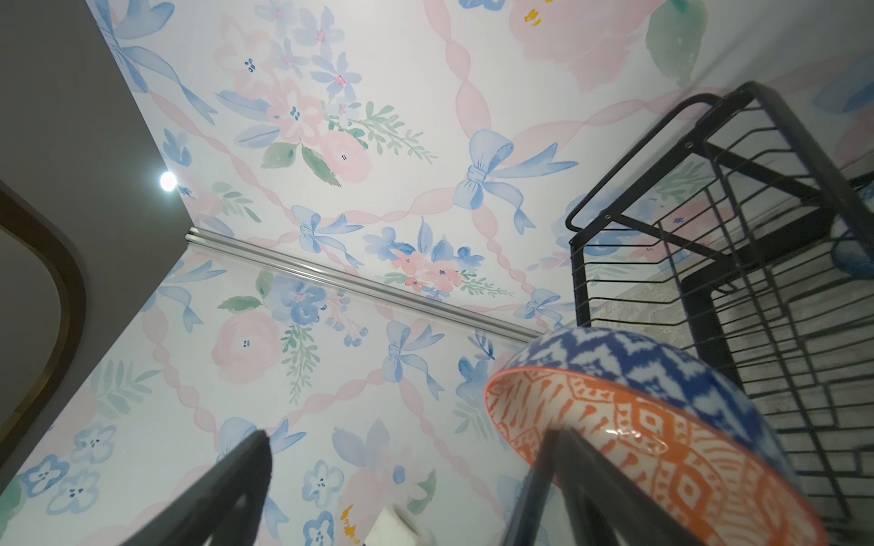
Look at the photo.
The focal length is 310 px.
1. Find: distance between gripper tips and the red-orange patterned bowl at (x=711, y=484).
5.3 inches.
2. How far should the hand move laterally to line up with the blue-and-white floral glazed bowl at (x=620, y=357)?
Right: 2.9 inches.
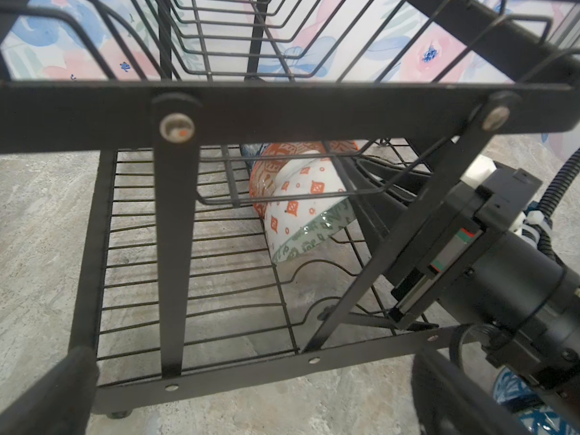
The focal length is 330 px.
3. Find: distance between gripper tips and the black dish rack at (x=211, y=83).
2.9 inches.
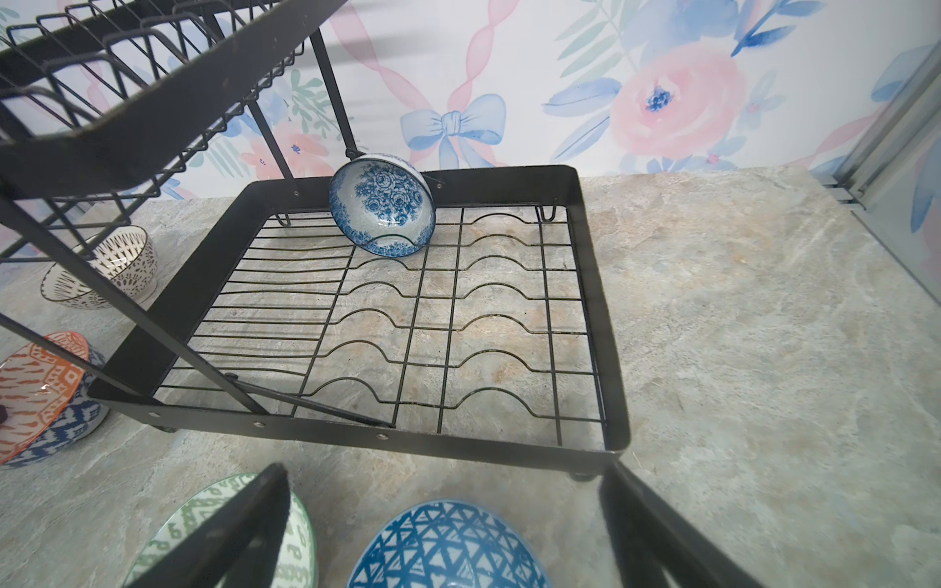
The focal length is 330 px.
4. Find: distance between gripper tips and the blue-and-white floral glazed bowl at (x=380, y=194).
13.8 inches.
